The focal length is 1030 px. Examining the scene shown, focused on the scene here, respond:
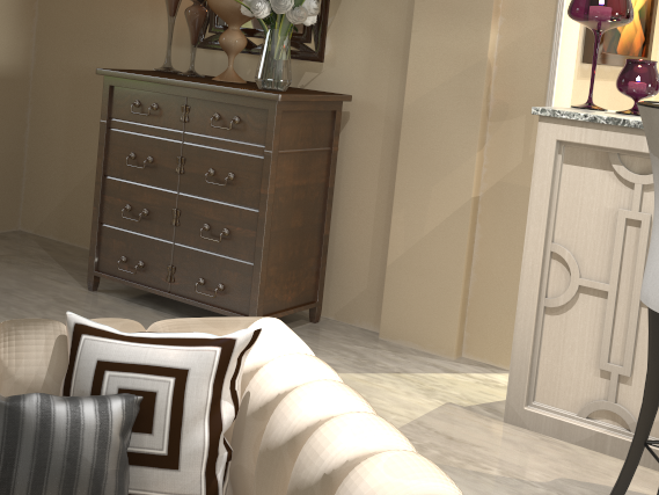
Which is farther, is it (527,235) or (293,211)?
(293,211)

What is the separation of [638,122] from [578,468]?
877 mm

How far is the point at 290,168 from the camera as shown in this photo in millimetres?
3357

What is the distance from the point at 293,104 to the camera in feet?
10.8

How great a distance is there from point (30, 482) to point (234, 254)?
2145 mm

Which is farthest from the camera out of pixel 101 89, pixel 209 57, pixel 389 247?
pixel 101 89

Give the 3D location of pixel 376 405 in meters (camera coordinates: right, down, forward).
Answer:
(0.13, 0.43, 2.94)

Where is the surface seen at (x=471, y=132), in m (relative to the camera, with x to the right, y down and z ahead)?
(0.46, -0.37, 3.28)

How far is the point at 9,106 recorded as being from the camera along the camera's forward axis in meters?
4.42

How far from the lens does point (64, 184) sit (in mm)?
4439

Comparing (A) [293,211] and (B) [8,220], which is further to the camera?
(B) [8,220]

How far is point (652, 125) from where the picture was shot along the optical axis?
6.62ft

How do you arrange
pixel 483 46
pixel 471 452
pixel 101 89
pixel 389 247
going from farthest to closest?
pixel 101 89, pixel 389 247, pixel 483 46, pixel 471 452

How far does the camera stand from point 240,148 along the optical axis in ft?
10.9

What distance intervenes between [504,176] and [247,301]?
92 cm

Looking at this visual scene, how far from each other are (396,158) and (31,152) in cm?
187

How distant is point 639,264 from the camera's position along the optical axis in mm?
2673

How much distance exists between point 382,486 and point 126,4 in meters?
3.36

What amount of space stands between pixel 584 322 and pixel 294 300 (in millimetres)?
1092

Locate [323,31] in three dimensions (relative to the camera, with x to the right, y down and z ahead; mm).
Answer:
(-20, -760, 3570)

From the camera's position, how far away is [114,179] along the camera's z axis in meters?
3.65

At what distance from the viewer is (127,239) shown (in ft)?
12.0

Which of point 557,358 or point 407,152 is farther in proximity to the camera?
point 407,152
